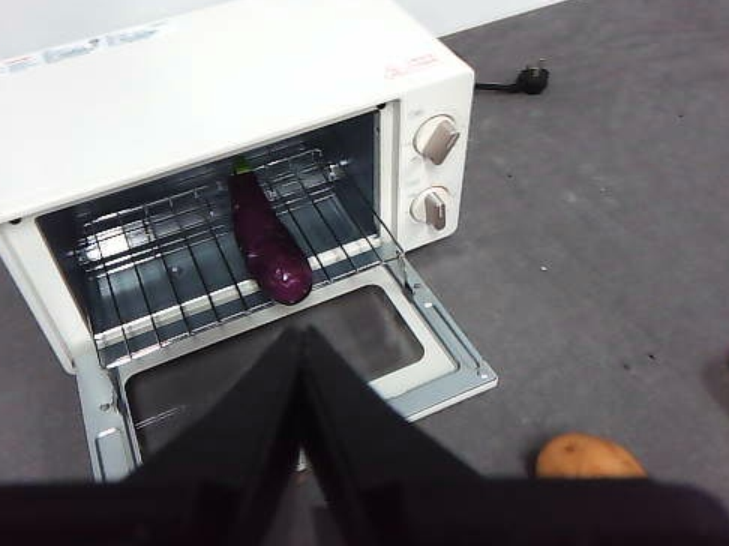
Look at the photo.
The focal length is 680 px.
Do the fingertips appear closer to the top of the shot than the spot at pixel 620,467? Yes
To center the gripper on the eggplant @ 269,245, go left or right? Left
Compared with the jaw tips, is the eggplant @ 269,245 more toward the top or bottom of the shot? Top
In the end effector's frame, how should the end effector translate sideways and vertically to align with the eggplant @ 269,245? Left by 2.5 centimeters, down by 13.3 centimeters
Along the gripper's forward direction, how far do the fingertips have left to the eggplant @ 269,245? 37.0 centimeters
